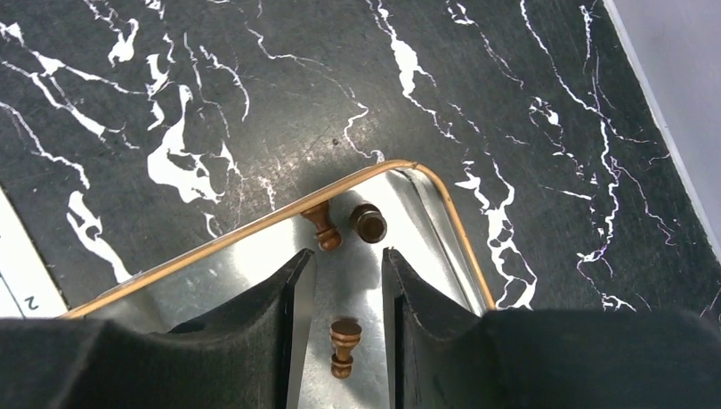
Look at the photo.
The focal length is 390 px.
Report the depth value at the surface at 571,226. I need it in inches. 8.3
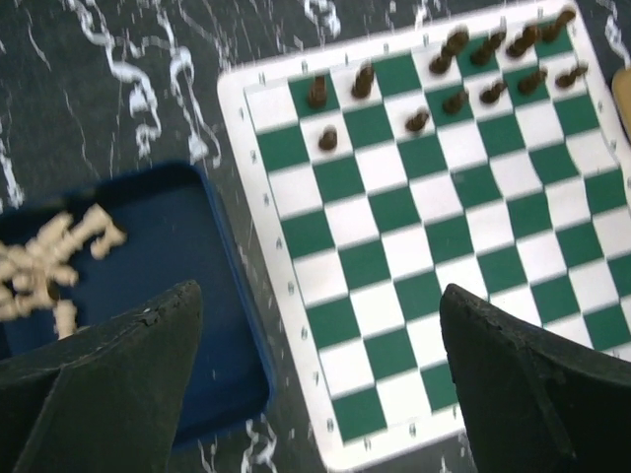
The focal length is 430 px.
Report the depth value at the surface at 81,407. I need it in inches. 3.0
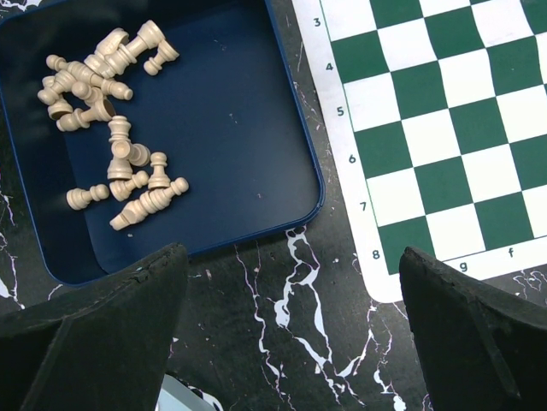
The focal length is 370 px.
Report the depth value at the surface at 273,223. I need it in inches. 11.1
